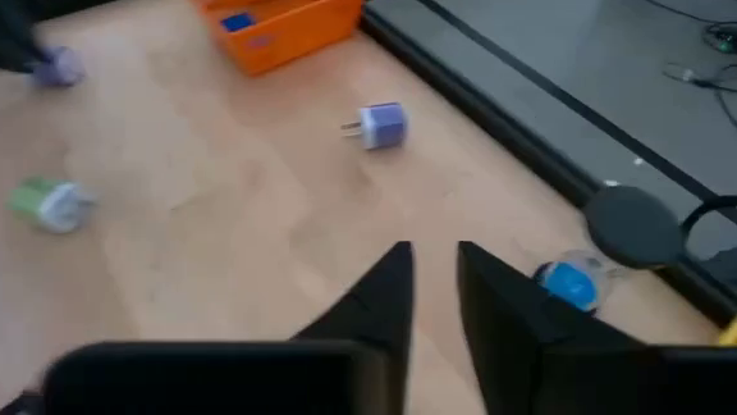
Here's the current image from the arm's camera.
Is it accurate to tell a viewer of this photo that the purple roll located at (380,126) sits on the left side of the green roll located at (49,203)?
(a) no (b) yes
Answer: a
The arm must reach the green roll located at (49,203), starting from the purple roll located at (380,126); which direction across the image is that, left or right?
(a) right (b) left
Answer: b
